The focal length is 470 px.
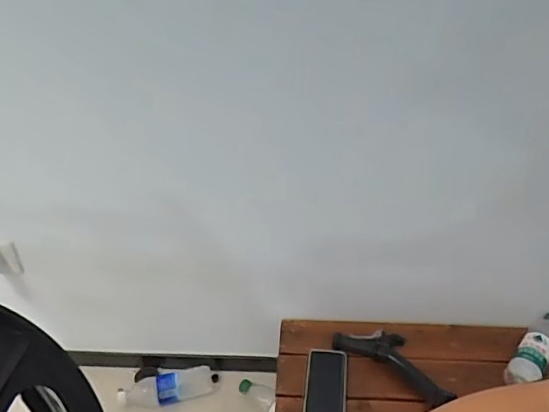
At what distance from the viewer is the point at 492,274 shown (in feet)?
3.22

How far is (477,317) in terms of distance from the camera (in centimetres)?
105.4

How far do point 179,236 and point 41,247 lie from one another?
0.964ft

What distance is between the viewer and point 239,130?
0.67 m

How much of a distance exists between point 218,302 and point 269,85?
2.099 ft

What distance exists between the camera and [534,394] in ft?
1.06

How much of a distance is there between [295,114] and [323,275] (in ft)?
1.55

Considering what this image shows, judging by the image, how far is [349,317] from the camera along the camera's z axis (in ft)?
3.53

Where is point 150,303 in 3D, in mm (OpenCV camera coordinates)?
(-276, 218, 1081)

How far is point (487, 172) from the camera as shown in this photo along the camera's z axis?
794 millimetres

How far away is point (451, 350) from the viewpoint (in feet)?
3.25

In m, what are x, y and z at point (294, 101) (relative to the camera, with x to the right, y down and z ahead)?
(0.025, -0.130, 0.584)

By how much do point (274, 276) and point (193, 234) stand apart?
199 mm

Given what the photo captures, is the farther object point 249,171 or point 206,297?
point 206,297

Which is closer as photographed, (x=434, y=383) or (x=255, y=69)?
(x=255, y=69)

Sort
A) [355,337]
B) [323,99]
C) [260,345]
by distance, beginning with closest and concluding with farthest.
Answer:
[323,99], [355,337], [260,345]

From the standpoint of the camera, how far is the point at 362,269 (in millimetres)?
988

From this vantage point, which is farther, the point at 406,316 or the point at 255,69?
the point at 406,316

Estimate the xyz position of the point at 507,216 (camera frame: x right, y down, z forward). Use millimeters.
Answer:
(447, 20, 881)

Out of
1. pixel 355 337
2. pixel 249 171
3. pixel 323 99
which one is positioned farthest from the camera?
pixel 355 337

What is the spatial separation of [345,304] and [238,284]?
0.24 m

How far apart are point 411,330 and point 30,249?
83.0 centimetres

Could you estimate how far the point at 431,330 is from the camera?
104.4 cm
